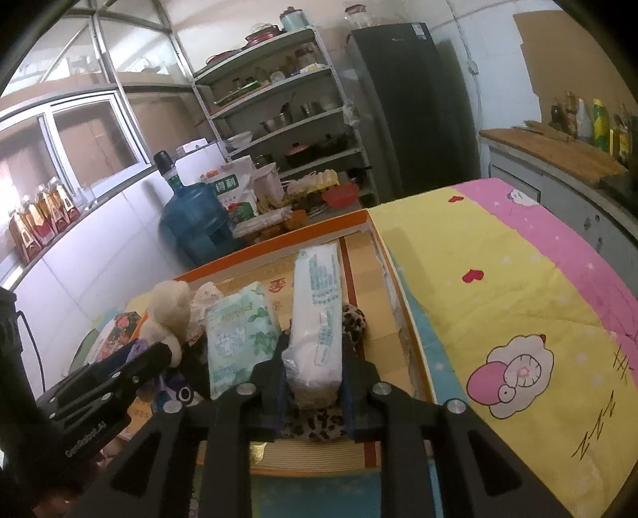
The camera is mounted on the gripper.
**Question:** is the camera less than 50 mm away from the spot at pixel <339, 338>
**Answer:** No

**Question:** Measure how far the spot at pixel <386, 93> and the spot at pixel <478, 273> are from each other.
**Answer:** 1613 mm

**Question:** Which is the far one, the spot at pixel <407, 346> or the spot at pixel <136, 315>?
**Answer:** The spot at pixel <136, 315>

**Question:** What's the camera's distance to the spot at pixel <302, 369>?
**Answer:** 90 mm

